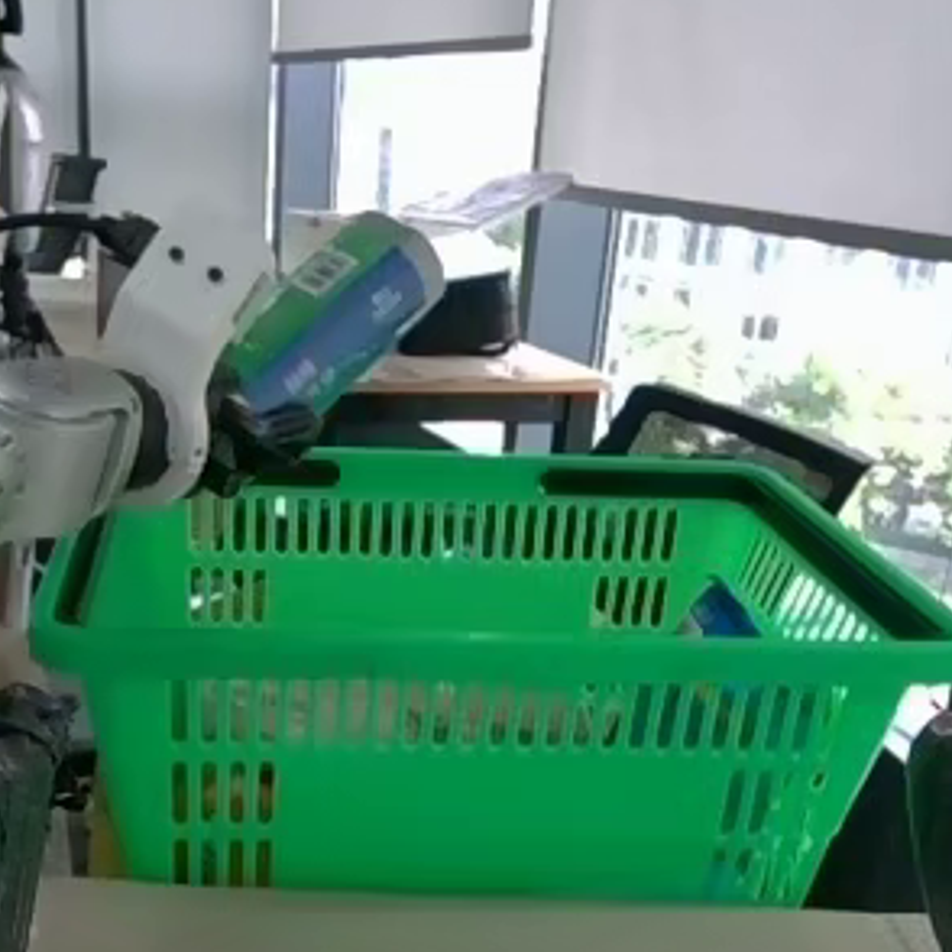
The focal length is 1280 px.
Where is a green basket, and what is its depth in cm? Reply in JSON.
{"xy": [390, 668], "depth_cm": 48.1}
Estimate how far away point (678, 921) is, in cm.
54.2
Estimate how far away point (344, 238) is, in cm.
56.7
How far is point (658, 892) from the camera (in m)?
0.56
